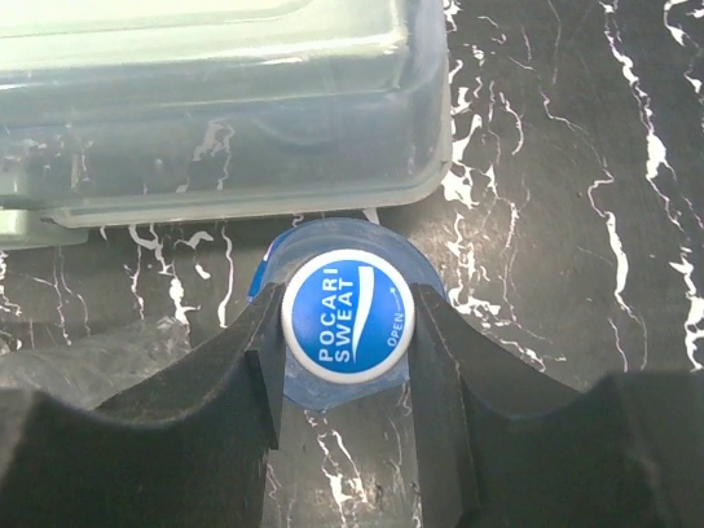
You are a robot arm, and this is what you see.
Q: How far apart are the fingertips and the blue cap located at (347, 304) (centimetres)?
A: 2.3 cm
